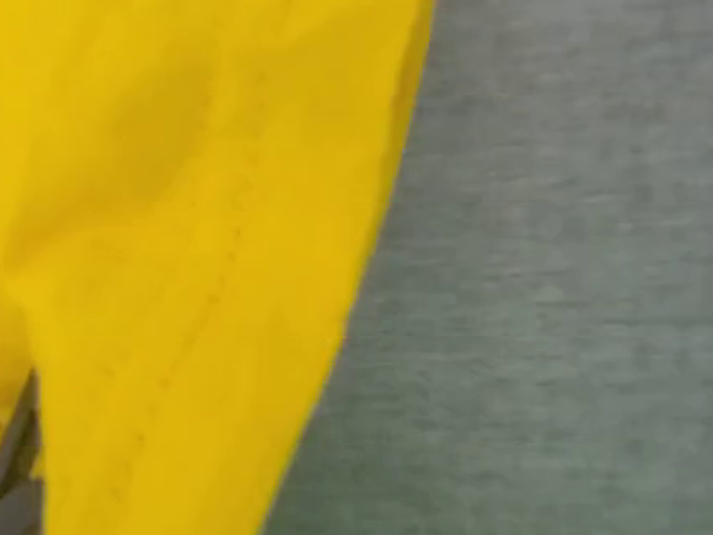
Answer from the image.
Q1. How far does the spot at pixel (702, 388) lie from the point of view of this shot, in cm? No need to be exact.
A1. 11 centimetres.

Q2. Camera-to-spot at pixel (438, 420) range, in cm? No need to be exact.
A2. 11 centimetres.

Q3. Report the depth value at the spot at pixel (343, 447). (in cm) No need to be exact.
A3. 11 centimetres.

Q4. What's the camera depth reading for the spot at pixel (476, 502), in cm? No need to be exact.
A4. 11 centimetres.

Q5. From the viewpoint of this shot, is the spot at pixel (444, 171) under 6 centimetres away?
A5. No.

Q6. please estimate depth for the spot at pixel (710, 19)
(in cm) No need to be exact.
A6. 11 centimetres.

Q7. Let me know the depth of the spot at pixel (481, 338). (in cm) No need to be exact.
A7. 11 centimetres.

